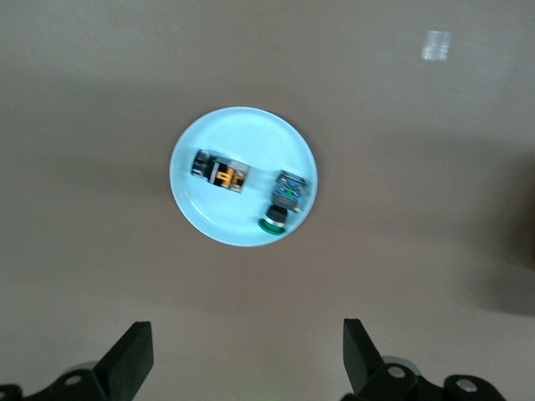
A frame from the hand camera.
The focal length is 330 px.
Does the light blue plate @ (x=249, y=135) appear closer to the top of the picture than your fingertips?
yes
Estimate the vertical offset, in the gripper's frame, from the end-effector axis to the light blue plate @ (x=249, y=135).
up 12.6 cm
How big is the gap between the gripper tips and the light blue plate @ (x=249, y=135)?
28.1 cm
